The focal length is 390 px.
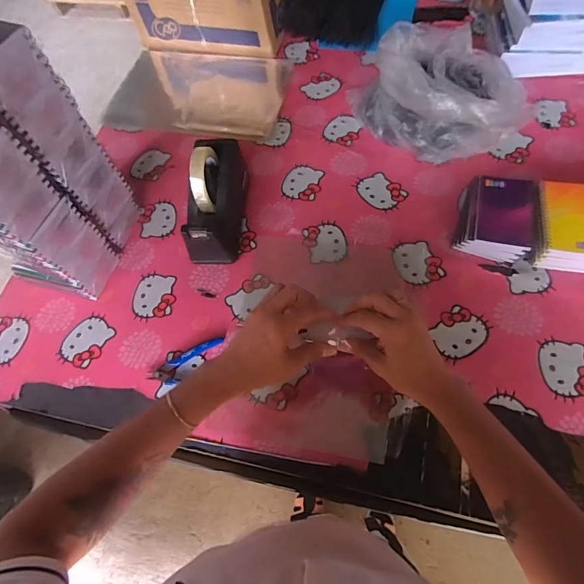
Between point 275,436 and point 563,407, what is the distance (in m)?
0.397

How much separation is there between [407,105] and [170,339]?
54.8 centimetres

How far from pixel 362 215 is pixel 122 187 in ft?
1.369

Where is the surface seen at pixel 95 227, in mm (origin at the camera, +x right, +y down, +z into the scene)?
(-311, -102, 634)

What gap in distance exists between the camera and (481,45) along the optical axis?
0.882 metres

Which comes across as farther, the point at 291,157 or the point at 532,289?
the point at 291,157

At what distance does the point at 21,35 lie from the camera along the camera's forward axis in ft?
1.481

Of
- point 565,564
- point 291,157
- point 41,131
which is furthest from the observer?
point 291,157

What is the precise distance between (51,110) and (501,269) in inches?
26.73

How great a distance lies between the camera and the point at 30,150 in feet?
1.642

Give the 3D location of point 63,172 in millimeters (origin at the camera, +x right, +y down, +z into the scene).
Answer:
(-317, -167, 557)

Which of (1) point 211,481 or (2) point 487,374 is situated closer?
(2) point 487,374

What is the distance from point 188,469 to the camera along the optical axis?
1.378m

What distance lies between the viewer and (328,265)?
0.648 metres

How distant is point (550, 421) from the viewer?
19.93 inches

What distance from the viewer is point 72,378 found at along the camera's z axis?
2.029 feet

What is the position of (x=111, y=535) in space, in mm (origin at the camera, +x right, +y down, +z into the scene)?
(-599, 812, 1331)

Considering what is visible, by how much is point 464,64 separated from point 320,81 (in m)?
0.307

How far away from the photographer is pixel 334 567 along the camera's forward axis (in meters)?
0.273

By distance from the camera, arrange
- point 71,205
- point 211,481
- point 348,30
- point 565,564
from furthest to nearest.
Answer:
point 211,481 > point 348,30 > point 71,205 > point 565,564

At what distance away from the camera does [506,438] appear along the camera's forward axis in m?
0.357

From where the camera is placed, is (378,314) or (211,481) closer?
(378,314)

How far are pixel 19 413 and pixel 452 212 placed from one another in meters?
0.781
